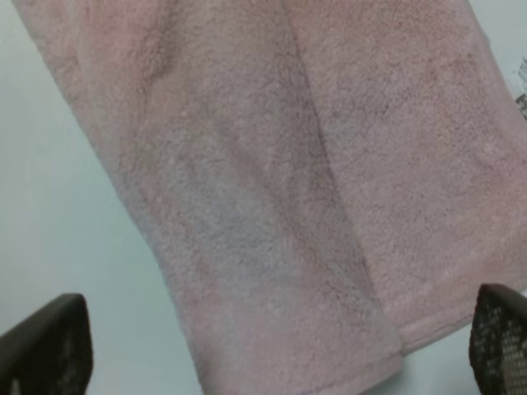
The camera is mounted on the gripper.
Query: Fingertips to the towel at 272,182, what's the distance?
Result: approx. 0.081 m
